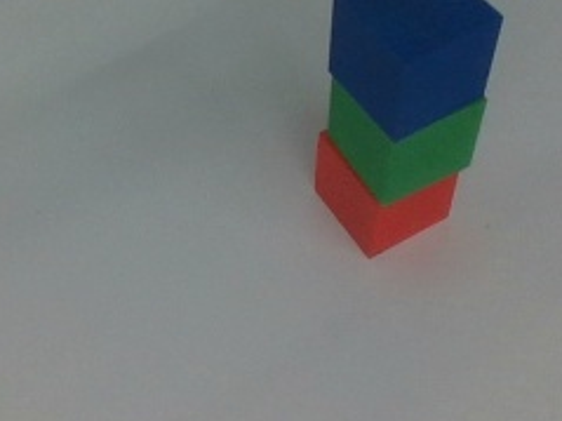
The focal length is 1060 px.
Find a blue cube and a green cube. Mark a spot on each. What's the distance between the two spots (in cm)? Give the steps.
Blue cube: at (417, 24), depth ~ 42.1 cm
Green cube: at (400, 165), depth ~ 46.5 cm
Difference in the image plane ~ 5.9 cm
Depth difference = 46.5 - 42.1 = 4.4 cm
Total distance = sqrt(difference in the image plane**2 + depth difference**2) = sqrt(5.9**2 + 4.4**2) = 7.4 cm
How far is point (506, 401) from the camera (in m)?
0.475
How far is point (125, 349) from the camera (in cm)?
49.7
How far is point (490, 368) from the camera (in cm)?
48.5
